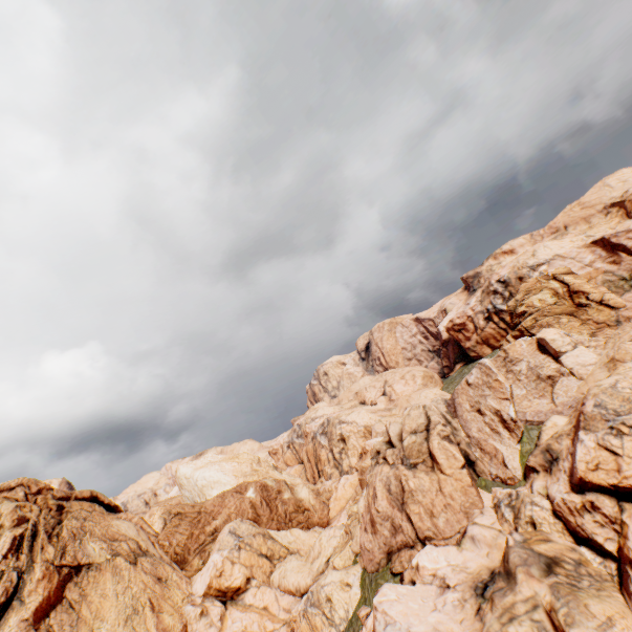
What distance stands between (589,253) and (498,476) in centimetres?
1988

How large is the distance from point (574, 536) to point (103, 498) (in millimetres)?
55272

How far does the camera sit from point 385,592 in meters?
19.8

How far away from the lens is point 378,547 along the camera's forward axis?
26924 millimetres

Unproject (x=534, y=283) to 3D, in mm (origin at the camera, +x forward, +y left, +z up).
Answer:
(29945, -19474, 2875)

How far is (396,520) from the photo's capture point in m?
26.3

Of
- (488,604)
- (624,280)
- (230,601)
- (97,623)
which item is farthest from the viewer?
(230,601)

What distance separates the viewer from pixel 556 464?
2045 cm

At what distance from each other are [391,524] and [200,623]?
77.9 feet

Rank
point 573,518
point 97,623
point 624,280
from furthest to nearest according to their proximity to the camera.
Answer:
1. point 97,623
2. point 624,280
3. point 573,518

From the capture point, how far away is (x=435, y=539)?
24178mm

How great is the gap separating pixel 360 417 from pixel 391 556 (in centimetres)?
4883

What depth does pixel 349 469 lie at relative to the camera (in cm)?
7019

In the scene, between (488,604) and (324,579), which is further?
(324,579)

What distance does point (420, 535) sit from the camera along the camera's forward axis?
24961 mm

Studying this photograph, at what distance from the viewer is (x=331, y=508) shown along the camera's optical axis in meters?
57.1

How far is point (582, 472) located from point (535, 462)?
15.4 ft

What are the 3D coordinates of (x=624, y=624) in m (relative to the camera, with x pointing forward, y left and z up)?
(13.35, -12.10, -12.11)

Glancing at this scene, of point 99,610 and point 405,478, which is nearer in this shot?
point 405,478

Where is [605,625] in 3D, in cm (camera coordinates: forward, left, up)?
(1326, -1129, -1207)

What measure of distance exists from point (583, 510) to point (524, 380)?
1079cm

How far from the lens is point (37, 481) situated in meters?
40.4

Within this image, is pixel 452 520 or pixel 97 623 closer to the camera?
pixel 452 520
